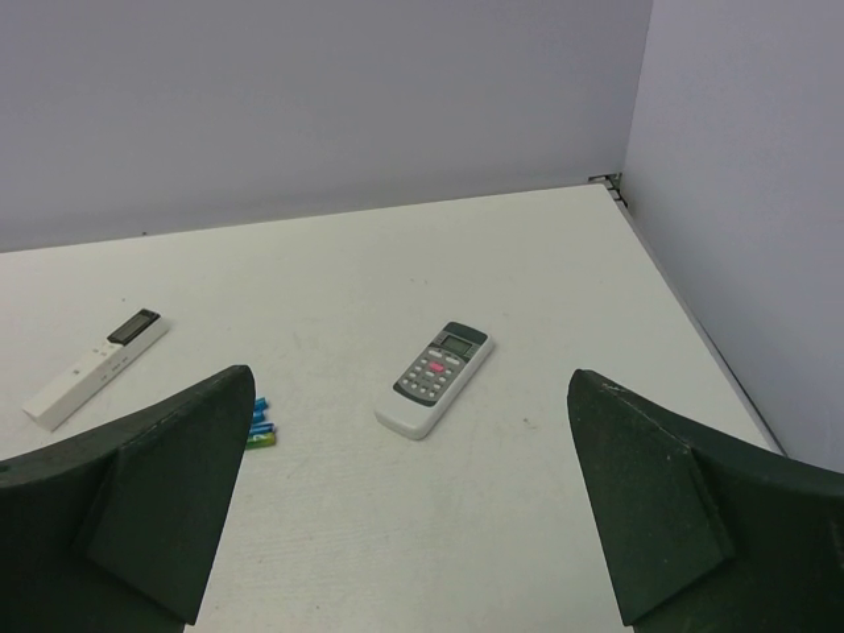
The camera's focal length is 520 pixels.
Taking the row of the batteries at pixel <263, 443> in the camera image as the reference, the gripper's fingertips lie above it.
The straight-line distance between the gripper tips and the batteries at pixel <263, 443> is 13 inches.
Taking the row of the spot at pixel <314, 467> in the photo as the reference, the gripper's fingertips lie above it.
